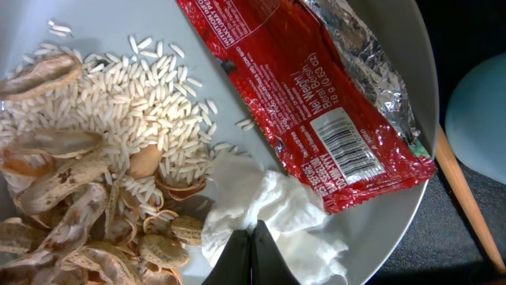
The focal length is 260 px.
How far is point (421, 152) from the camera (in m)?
0.100
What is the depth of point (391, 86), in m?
0.095
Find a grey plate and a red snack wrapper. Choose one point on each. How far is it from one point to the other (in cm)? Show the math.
Grey plate: pixel (371, 225), depth ~ 12.1 cm
Red snack wrapper: pixel (341, 150), depth ~ 10.7 cm
Difference across the image ~ 4.1 cm
Depth difference = 12.1 - 10.7 = 1.4 cm
Total distance = sqrt(difference across the image**2 + depth difference**2) = sqrt(4.1**2 + 1.4**2) = 4.3 cm
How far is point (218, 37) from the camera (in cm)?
10.5
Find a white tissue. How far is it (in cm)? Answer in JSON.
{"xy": [266, 196], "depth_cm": 10.5}
